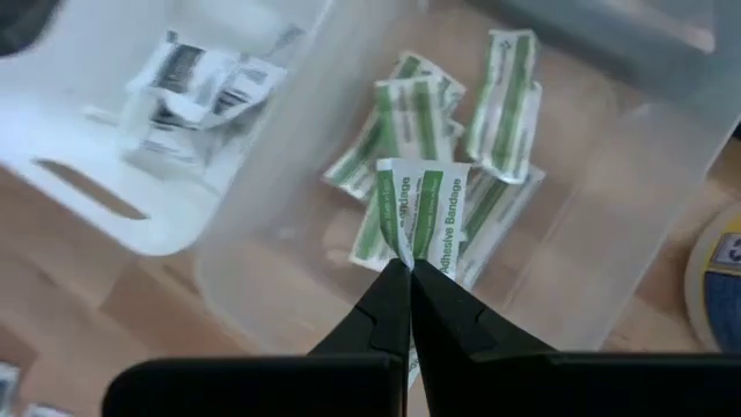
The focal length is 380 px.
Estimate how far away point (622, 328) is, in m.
0.191
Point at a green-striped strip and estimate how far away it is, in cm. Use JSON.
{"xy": [521, 80], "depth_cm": 19.5}
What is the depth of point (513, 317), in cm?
19.9
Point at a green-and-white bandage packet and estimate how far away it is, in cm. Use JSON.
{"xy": [498, 200], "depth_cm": 18.9}
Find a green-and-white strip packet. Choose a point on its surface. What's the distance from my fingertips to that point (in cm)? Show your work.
Where the fingertips would meet: at (414, 272), depth ≈ 10.9 cm
Green-and-white strip packet: at (500, 138), depth ≈ 19.0 cm
Forward = object depth - fingertip depth = 19.0 - 10.9 = 8.1 cm
Right of the fingertips ≈ 5.2 cm
Down from the fingertips ≈ -5.4 cm
Distance = √(forward² + right² + down²) = √(8.1² + 5.2² + (-5.4)²) = 11.0 cm
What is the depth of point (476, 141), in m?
0.190
